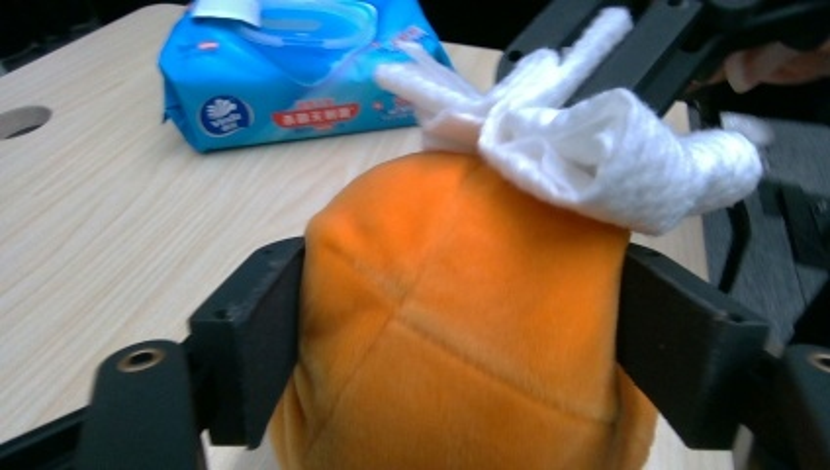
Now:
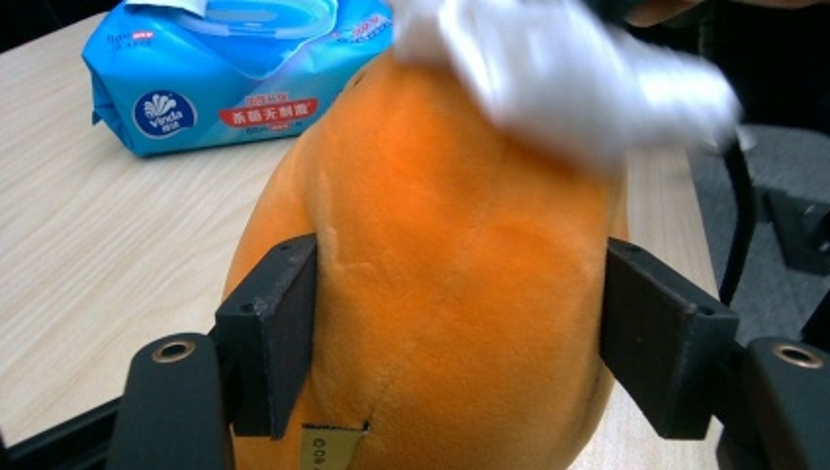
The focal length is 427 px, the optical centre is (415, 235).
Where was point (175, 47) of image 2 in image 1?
[236, 57]
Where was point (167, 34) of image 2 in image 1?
[229, 44]
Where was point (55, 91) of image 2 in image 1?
[116, 86]
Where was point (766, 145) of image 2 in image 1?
[783, 138]
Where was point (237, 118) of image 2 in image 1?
[288, 120]
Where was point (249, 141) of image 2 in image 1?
[296, 139]
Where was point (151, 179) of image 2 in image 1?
[211, 172]
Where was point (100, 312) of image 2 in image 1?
[182, 289]
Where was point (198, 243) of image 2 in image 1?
[258, 232]
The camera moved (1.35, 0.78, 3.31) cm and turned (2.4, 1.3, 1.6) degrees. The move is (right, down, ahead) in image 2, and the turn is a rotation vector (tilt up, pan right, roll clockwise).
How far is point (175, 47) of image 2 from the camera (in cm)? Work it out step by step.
Match in image 1: (236, 57)
Lens distortion: small
With the camera's turn undone = (236, 57) rotated by (-2.4, -1.3, -1.6) degrees = (223, 81)
Shift in x = 223 - 175 = 48 px
Pixels from centre = 223 - 415 = -192 px
Depth = (focal length · move right - pixels from centre · move ahead) / shift = (427 · 1.35 - (-192) · 3.31) / 48 = (576.45 - (-635.52)) / 48 = 1211.97 / 48 = 25.2 cm
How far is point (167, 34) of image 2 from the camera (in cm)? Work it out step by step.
Match in image 1: (229, 44)
Lens distortion: small
With the camera's turn undone = (229, 44) rotated by (-2.4, -1.3, -1.6) degrees = (216, 69)
Shift in x = 216 - 167 = 49 px
Pixels from centre = 216 - 415 = -199 px
Depth = (focal length · move right - pixels from centre · move ahead) / shift = (427 · 1.35 - (-199) · 3.31) / 49 = (576.45 - (-658.69)) / 49 = 1235.14 / 49 = 25.2 cm
